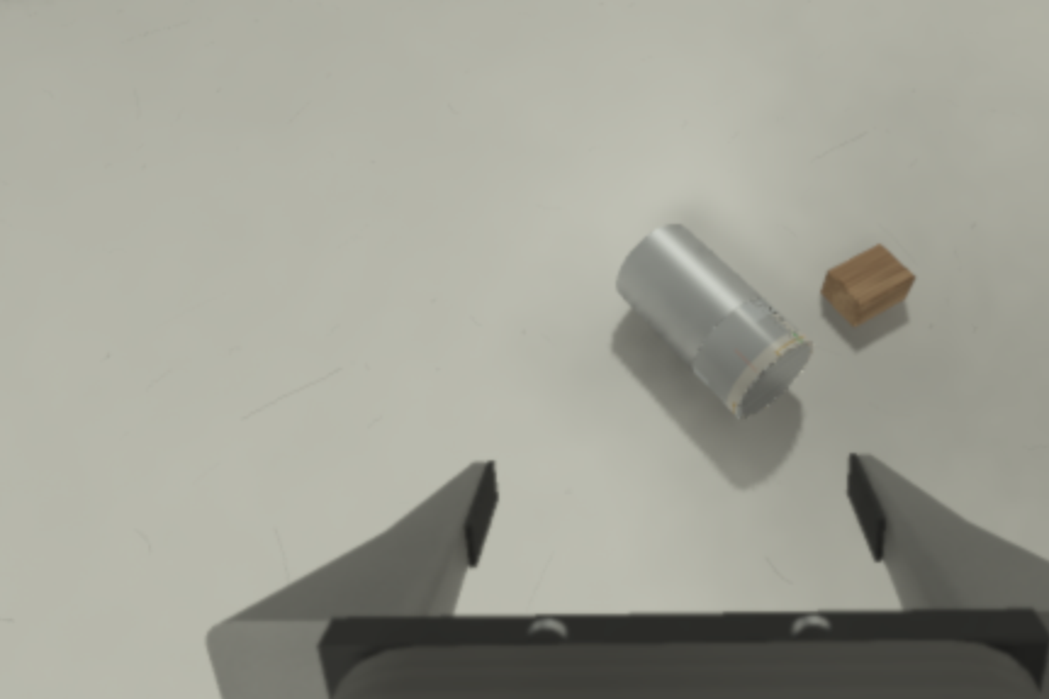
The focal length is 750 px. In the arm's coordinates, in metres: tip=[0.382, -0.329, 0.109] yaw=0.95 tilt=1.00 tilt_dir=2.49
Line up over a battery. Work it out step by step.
Battery: at (714, 320)
Where the gripper would land if lowered vertically: (657, 589)
Gap right in the image ≈ 0.017 m
Gap up in the image ≈ 0.070 m
Image right, in the arm's axes = (cos(yaw), sin(yaw)) = (cos(0.95), sin(0.95)) = (0.582, 0.813)
Image up, in the arm's axes = (-sin(yaw), cos(yaw)) = (-0.813, 0.582)
Move = gap right * image right + gap up * image up = 0.017 * (0.582, 0.813) + 0.070 * (-0.813, 0.582) = (-0.047, 0.055) m
New position = tip + move = (0.382, -0.329) + (-0.047, 0.055) = (0.335, -0.274) m
Length of the move = sqrt((-0.047)^2 + 0.055^2) = 0.072 m
Lined up already (within 0.02 m)? 0.072 >= 0.02, so no
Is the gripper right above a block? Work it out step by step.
Block: at (867, 283)
Where the gripper would land if lowered vertically: (657, 589)
Gap right in the image ≈ 0.074 m
Gap up in the image ≈ 0.098 m
Image right, in the arm's axes = (cos(yaw), sin(yaw)) = (cos(0.95), sin(0.95)) = (0.582, 0.813)
Image up, in the arm's axes = (-sin(yaw), cos(yaw)) = (-0.813, 0.582)
Move = gap right * image right + gap up * image up = 0.074 * (0.582, 0.813) + 0.098 * (-0.813, 0.582) = (-0.037, 0.117) m
New position = tip + move = (0.382, -0.329) + (-0.037, 0.117) = (0.345, -0.212) m
Length of the move = sqrt((-0.037)^2 + 0.117^2) = 0.123 m
Lined up (within 0.02 m)? 0.123 >= 0.02, so no
